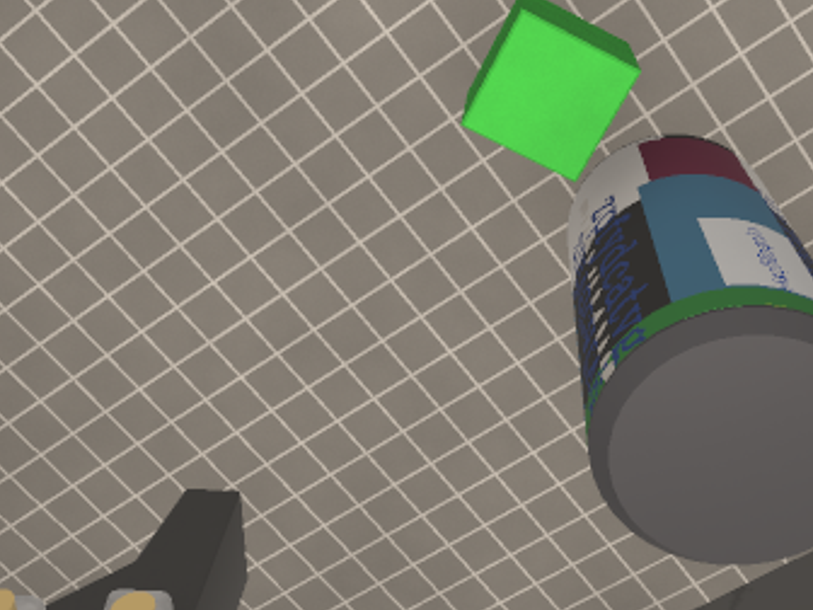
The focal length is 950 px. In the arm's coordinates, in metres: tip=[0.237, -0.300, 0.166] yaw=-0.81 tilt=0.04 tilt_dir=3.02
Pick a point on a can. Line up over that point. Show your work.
Can: at (717, 361)
Where the gripper would land: (534, 161)
Gap right in the image ≈ 0.037 m
Gap up in the image ≈ -0.012 m
Image right, in the arm's axes = (cos(yaw), sin(yaw)) = (cos(-0.81), sin(-0.81)) = (0.689, -0.724)
Image up, in the arm's axes = (-sin(yaw), cos(yaw)) = (0.724, 0.689)
Move = gap right × image right + gap up × image up = 0.037 × (0.689, -0.724) + (-0.012) × (0.724, 0.689) = (0.017, -0.035) m
New position = tip + move = (0.237, -0.300) + (0.017, -0.035) = (0.254, -0.335) m
Distance to move = √(0.017² + (-0.035)²) = 0.039 m
Lined up before the move (within 0.02 m)? 0.039 ≥ 0.02, so no
